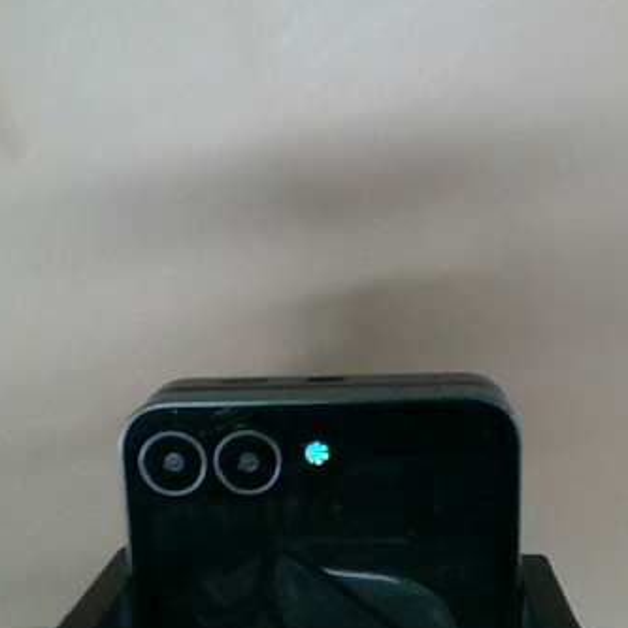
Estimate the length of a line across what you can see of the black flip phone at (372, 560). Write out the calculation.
Physical size ≈ 7.4 cm
Edge pixels: (131, 560), (519, 560)
Apparent size = 519 - 131 = 388 px
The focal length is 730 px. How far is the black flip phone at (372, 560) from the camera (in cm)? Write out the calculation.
Depth = focal length · physical size / apparent size = 730 · 7.4 / 388 = 13.9 cm
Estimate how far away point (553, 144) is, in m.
0.26
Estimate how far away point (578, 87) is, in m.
0.26
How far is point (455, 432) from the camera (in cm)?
13.6
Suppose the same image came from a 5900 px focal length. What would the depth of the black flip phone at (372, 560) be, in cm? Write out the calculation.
Depth = focal length · physical size / apparent size = 5900 · 7.4 / 388 = 112.5 cm
